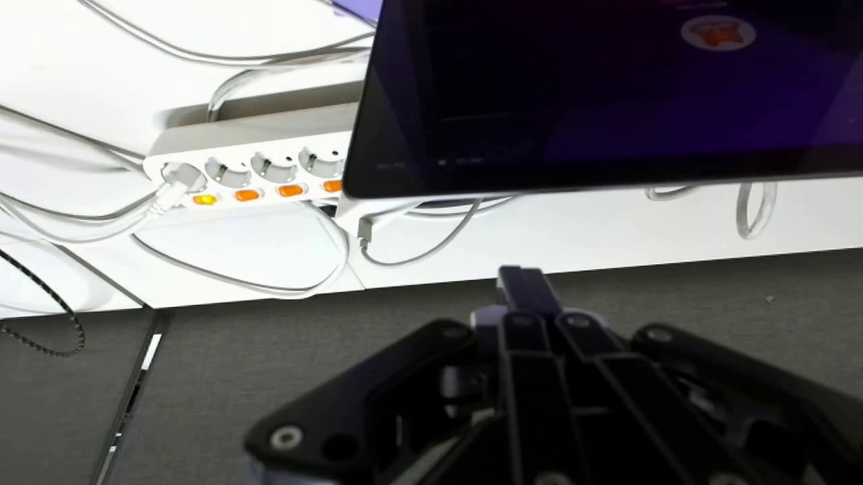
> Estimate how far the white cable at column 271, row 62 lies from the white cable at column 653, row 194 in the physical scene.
371 mm.
